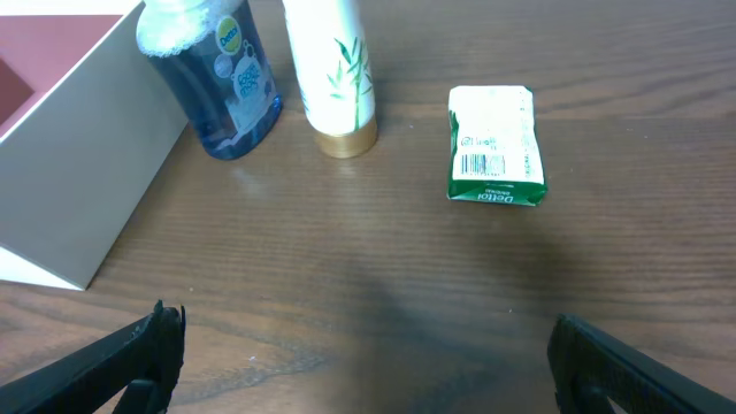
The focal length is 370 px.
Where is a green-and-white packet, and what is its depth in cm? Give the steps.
Position in the image: (495, 146)
Endpoints: (451, 145), (539, 146)
Span in pixels = sqrt((539 - 451)^2 + (146 - 145)^2) = 88 px
Real span: about 5.3 cm
Depth = focal length * real span / span in pixels = 370 * 5.3 / 88 = 22.3 cm
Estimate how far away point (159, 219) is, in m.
0.259
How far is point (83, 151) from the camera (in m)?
0.223
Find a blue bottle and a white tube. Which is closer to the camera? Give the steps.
Blue bottle: pixel (224, 81), depth: about 24.3 cm
White tube: pixel (335, 69), depth: about 21.7 cm
Depths: 21.7 < 24.3
Closer to the camera: white tube
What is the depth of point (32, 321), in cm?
22.4
